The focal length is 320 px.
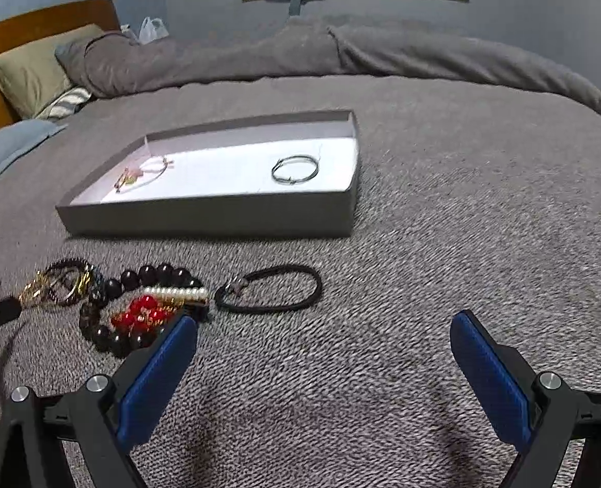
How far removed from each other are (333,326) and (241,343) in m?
0.048

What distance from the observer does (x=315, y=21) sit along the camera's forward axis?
103.9 centimetres

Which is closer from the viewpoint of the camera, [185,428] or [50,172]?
[185,428]

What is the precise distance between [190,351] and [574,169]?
0.405 meters

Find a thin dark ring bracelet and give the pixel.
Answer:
[295,169]

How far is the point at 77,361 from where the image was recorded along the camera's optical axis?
0.481ft

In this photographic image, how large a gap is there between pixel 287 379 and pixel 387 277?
83mm

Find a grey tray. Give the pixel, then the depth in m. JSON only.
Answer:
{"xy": [221, 221], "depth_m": 0.224}

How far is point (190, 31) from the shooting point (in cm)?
198.2

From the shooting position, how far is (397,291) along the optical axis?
0.559 feet

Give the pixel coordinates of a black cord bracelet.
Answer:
(270,296)

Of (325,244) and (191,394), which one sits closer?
(191,394)

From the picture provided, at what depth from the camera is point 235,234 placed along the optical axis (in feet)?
0.756

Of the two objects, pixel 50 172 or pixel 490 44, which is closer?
pixel 50 172

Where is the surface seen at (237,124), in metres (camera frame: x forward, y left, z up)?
(0.369, 0.080, 0.147)

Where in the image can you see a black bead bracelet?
(118,319)

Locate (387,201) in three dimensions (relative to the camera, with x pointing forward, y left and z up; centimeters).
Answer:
(24.6, -6.9, 3.4)

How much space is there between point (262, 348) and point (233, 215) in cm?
10.1

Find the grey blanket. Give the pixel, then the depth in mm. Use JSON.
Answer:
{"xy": [479, 252], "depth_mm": 186}

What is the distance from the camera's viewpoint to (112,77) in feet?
2.845

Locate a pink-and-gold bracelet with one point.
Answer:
(139, 172)

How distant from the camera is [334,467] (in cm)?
10.9

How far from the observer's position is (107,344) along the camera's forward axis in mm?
153
